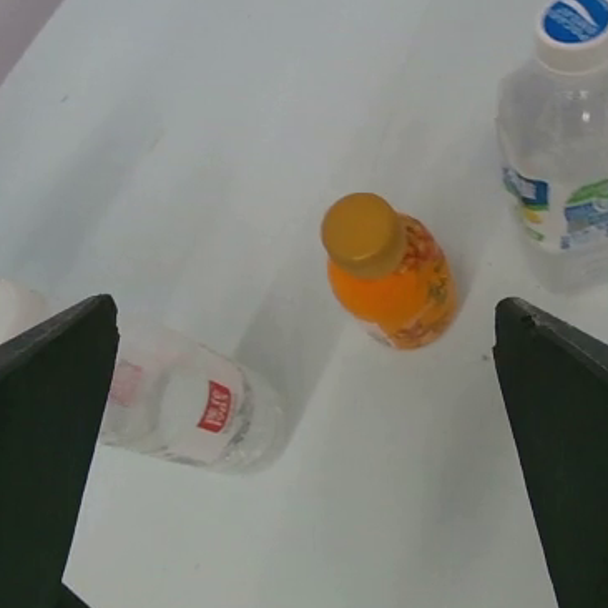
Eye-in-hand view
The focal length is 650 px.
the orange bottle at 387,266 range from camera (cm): 32.5
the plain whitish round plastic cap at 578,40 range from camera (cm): 23.3
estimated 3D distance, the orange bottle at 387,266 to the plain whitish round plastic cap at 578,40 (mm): 139
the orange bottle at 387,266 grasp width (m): 0.060
